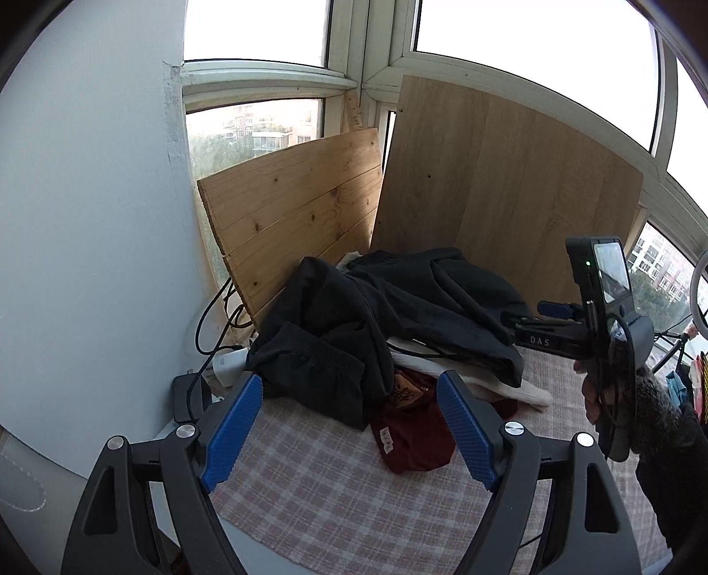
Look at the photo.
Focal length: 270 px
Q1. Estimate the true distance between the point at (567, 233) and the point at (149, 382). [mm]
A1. About 689 millimetres.

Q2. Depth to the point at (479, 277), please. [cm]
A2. About 38.6 centimetres.

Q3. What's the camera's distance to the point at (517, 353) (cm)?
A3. About 30.6 centimetres.

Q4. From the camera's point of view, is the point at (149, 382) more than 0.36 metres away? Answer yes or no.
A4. No.

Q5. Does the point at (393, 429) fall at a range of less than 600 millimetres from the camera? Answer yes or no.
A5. Yes.

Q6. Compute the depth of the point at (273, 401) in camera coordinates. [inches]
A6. About 12.7 inches.

